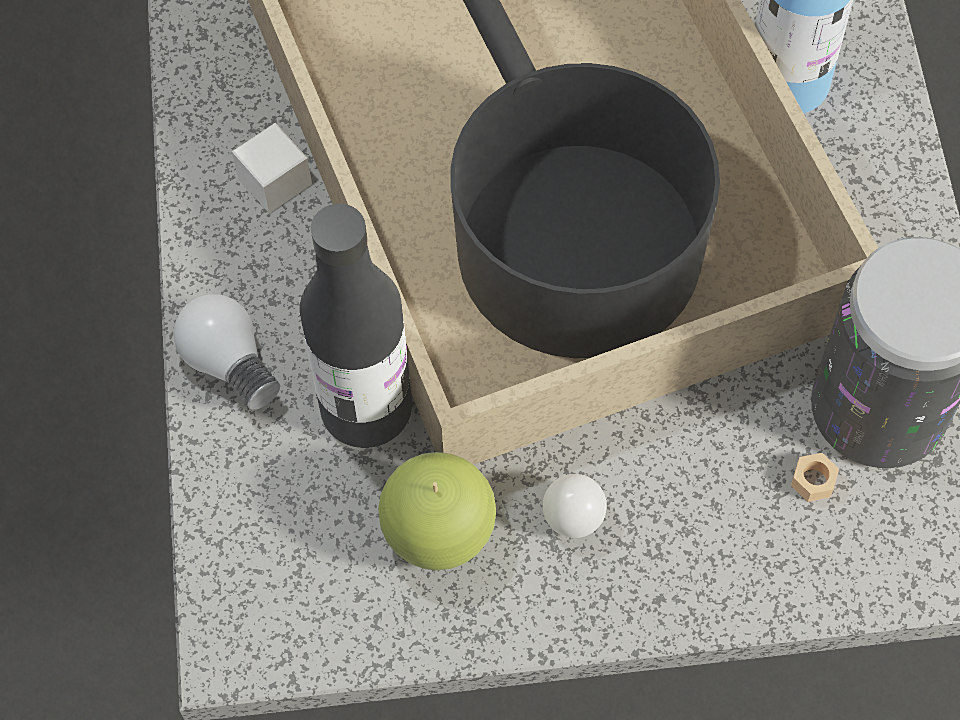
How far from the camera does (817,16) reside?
1252 millimetres

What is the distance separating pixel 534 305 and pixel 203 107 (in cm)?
30.9

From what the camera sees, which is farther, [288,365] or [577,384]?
[288,365]

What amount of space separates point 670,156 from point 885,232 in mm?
156

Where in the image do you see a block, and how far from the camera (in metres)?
(272, 167), 1.299 metres

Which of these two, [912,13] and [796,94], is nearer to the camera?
[796,94]

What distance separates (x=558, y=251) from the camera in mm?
1301

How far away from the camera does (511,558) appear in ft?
3.98

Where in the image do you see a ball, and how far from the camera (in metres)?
[574, 505], 1.186 metres

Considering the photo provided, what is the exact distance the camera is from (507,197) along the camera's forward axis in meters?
1.32

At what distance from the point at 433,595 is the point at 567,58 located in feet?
1.34

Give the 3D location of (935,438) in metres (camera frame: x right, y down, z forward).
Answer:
(0.285, 0.049, 1.210)

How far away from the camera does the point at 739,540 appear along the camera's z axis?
1.22 meters

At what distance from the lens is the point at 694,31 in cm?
138.4

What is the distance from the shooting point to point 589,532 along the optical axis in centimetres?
119.8

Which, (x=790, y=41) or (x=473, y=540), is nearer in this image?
(x=473, y=540)

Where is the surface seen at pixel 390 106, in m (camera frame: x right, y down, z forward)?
(-0.063, -0.178, 1.359)

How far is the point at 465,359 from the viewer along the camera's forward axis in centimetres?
127.1

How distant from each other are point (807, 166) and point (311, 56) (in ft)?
1.19
